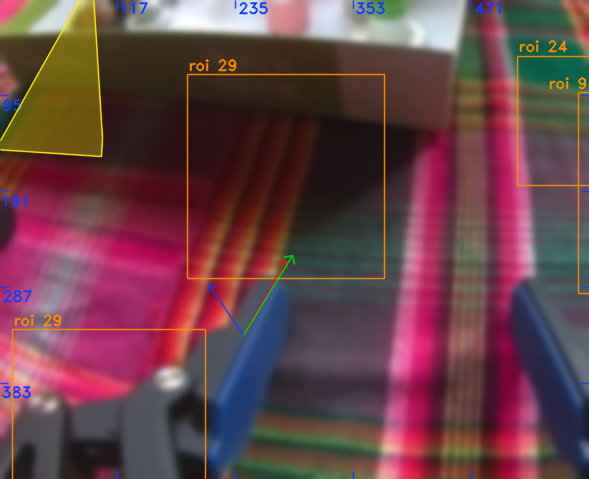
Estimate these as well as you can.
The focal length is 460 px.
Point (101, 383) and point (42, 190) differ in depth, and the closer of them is point (101, 383).
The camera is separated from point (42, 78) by 21 cm.
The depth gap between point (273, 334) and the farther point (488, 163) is 3 cm.
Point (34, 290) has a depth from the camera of 15 cm.
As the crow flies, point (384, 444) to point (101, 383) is 8 cm.
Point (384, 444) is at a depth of 11 cm.
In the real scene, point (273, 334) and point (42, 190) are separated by 13 cm, point to point.
